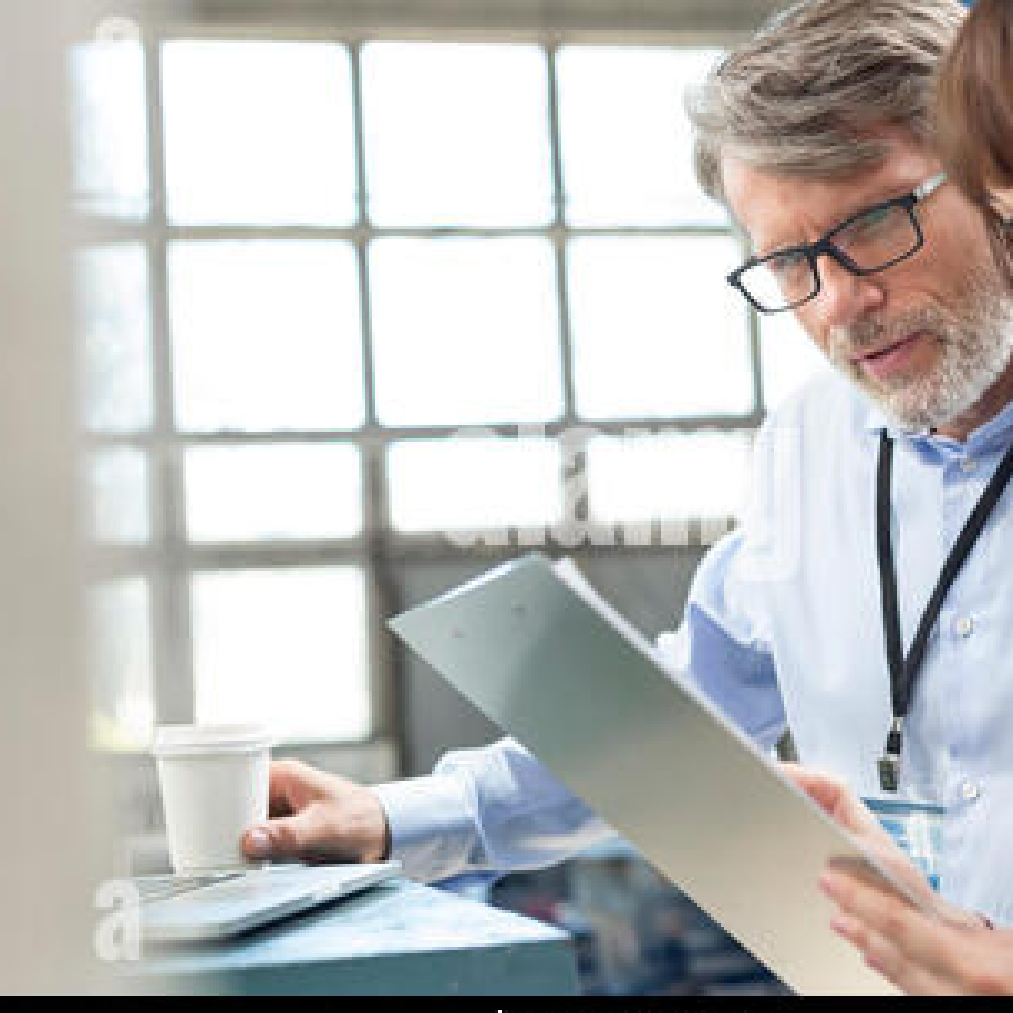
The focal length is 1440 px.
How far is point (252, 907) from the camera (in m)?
0.80
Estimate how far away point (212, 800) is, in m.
1.01
